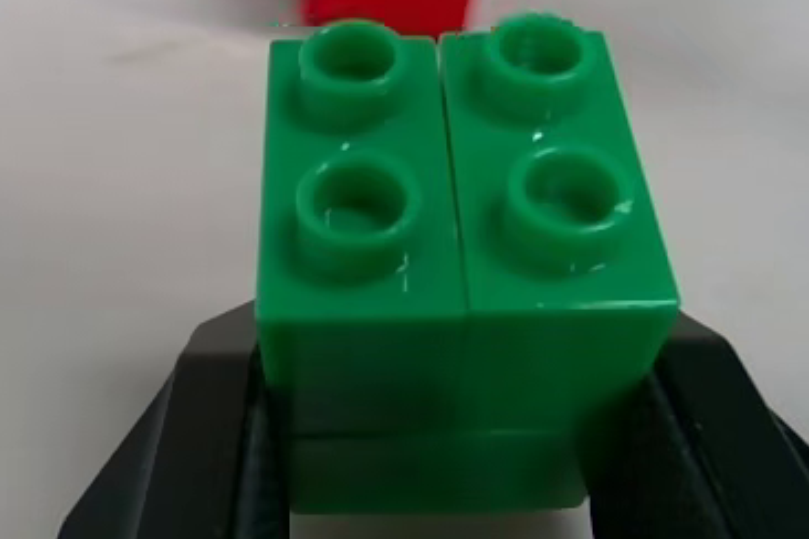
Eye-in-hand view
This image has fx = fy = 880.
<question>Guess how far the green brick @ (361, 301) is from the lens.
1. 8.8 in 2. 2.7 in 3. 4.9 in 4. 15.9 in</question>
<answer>2</answer>
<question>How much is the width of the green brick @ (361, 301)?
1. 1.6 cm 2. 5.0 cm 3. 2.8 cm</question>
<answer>1</answer>
